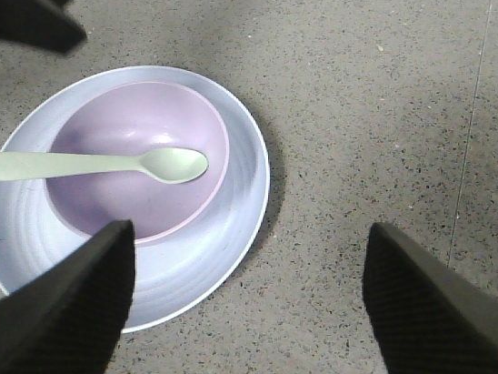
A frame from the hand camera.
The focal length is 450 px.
### in this photo, which way does the plate located at (26, 240) have to slide to end up at the bowl located at (137, 117): right or left?
Right

### Ignoring horizontal offset, is the plate located at (26, 240) down or up from the spoon located at (169, 165) in the frame?
Down

### To line up with the gripper, should the spoon located at (169, 165) travel right or left across the picture?
Right

